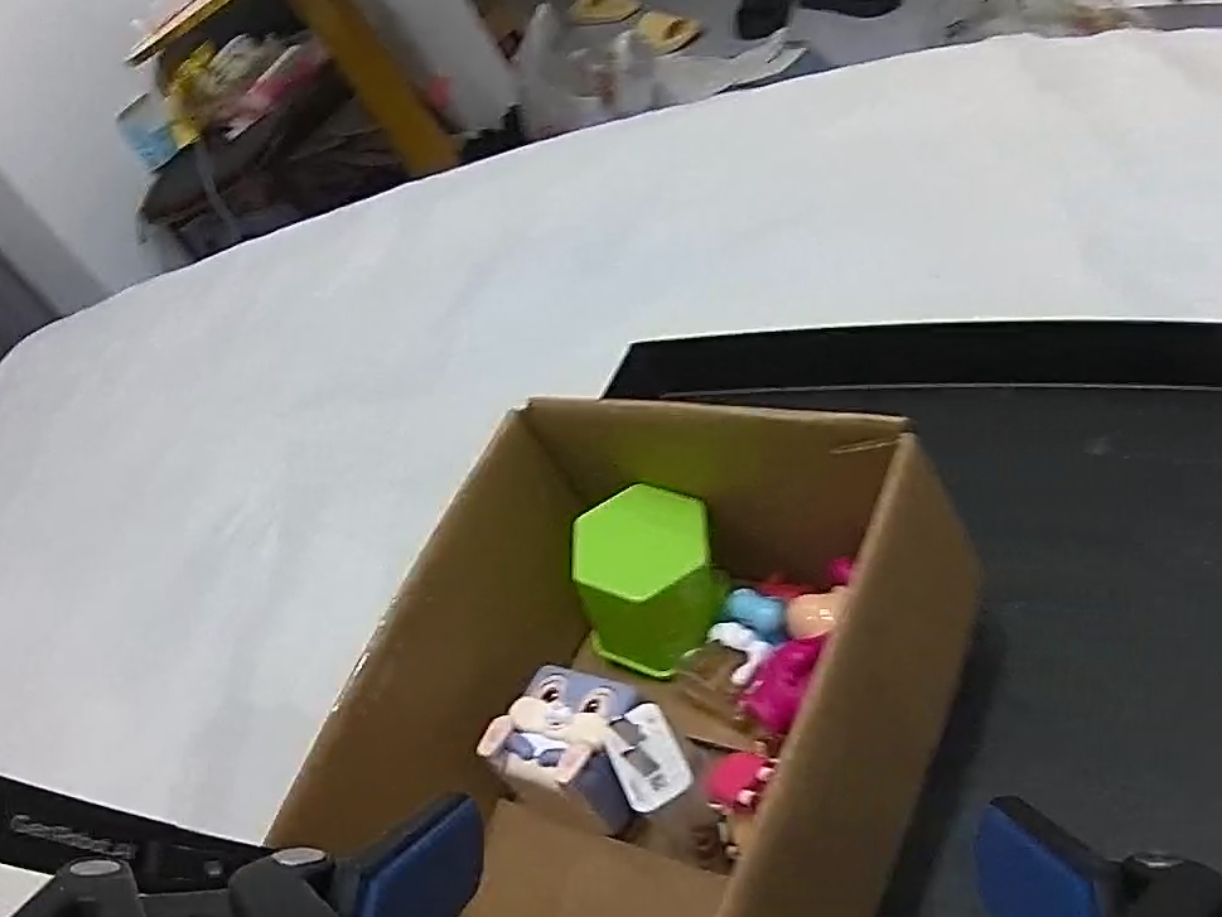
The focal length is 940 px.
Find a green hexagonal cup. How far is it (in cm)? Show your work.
Pixel: (645, 572)
Endpoints: (624, 488), (675, 672)
Size in the image = sqrt((675 - 624)^2 + (672 - 488)^2) = 191 px
Actual size ≈ 6.7 cm
Depth = focal length * actual size / size in the image = 940 * 6.7 / 191 = 33.0 cm
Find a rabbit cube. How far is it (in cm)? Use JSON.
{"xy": [563, 728], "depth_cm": 30.1}
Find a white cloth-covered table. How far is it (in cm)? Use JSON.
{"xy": [320, 380], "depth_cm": 62.2}
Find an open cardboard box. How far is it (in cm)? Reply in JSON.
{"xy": [826, 810], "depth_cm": 22.5}
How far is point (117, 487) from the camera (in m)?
0.676
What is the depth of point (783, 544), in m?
0.326
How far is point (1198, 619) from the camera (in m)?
0.295
